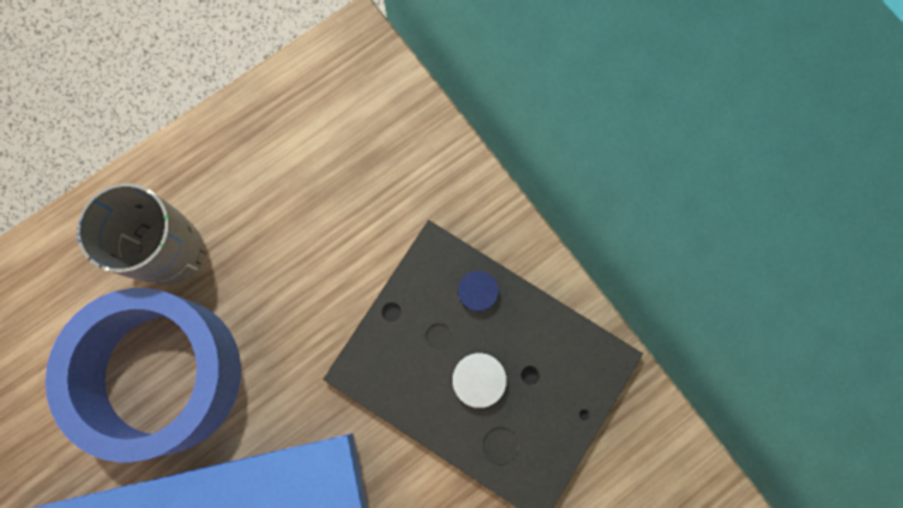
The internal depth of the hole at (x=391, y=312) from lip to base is 0.7 cm.
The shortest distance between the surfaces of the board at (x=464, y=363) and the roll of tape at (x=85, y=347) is 5.5 cm.
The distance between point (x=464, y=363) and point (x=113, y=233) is 23.5 cm.
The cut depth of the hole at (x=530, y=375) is 1.1 cm.
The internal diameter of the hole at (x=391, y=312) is 1.3 cm.
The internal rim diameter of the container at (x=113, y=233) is 4.9 cm.
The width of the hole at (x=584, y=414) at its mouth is 0.7 cm.
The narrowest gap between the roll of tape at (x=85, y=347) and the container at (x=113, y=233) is 0.6 cm.
